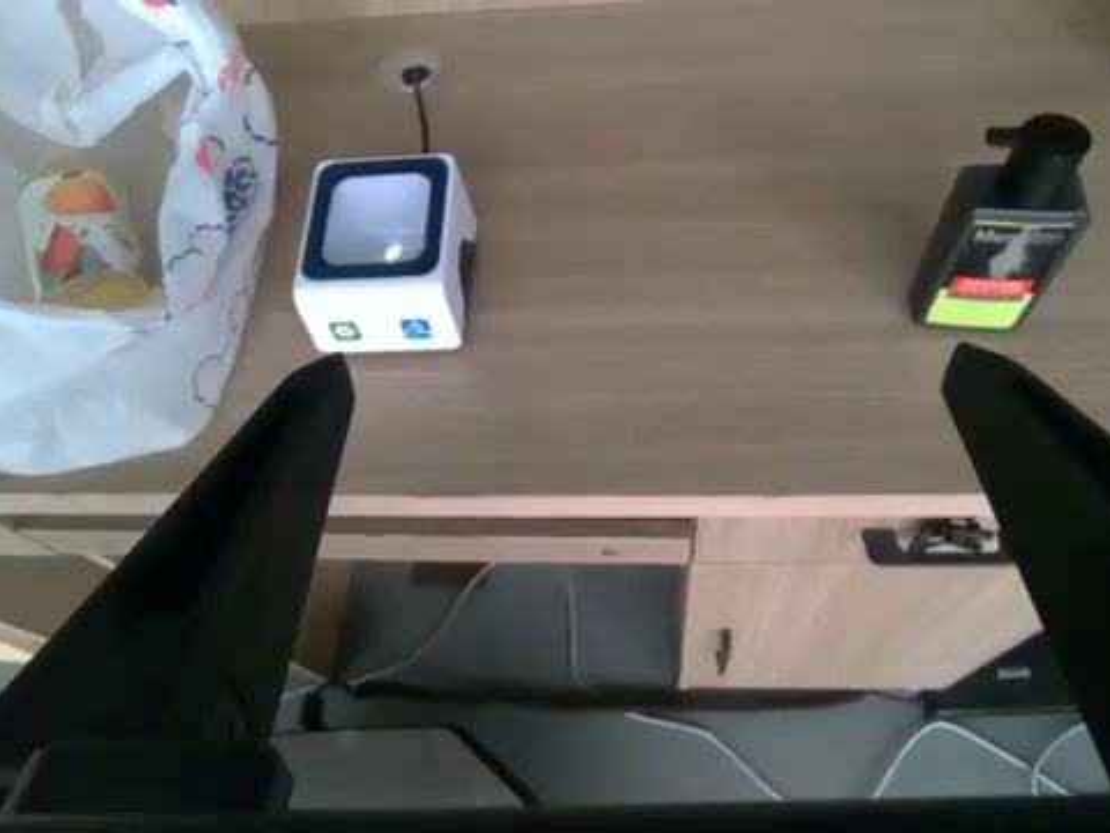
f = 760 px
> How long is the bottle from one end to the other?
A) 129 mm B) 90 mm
A) 129 mm
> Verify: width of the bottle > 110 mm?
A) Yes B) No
B) No
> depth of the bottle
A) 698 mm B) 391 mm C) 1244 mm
B) 391 mm
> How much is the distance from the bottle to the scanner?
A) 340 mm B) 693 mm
A) 340 mm
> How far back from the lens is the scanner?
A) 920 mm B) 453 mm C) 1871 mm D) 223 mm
B) 453 mm
